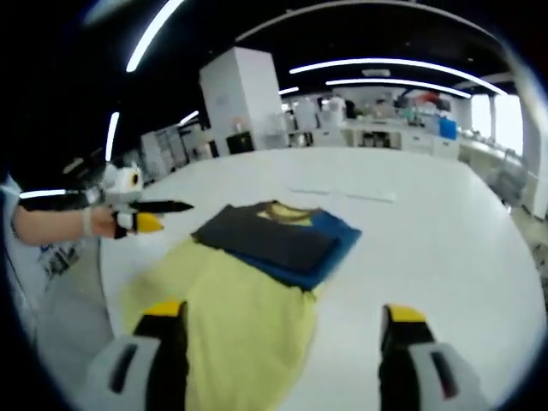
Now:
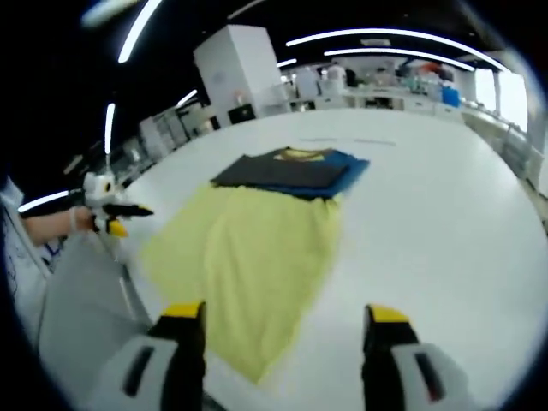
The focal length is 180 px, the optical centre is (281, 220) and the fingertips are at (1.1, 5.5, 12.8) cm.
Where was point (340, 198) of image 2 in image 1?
[320, 289]
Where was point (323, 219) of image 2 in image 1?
[297, 317]
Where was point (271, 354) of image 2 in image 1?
out of view
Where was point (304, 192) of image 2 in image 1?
[283, 275]
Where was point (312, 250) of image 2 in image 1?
[281, 352]
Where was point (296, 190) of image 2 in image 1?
[275, 270]
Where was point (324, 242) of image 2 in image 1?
[294, 346]
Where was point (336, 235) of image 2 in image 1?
[310, 335]
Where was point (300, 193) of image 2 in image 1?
[278, 275]
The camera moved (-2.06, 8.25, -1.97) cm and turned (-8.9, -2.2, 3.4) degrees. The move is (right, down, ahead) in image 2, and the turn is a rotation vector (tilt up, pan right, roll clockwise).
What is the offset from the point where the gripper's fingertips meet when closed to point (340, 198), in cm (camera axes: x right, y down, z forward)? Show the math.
Same point in image 1: (320, 289)
Lens distortion: too large to triangulate
Estimated depth ≈ 24.7 cm
Right of the camera ≈ 8.4 cm
Down from the camera ≈ -3.3 cm
Offset = (right, down, depth) - fingertips = (8.4, -3.3, 24.7) - (1.1, 5.5, 12.8) = (7.3, -8.8, 11.9) cm
Would closing now pinch that exact spot? no
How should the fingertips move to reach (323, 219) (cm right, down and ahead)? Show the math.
Same point in image 1: (297, 317)
Lens distortion: too large to triangulate
Estimated depth ≈ 21.8 cm
Right of the camera = (x - centre x) · depth / focal length = (323 - 281) · 21.8 / 180 = 5.1 cm
Down from the camera = (y - centre y) · depth / focal length = (219 - 220) · 21.8 / 180 = -0.1 cm
Offset = (right, down, depth) - fingertips = (5.1, -0.1, 21.8) - (1.1, 5.5, 12.8) = (4.0, -5.6, 9.0) cm
Would closing now pinch that exact spot? no
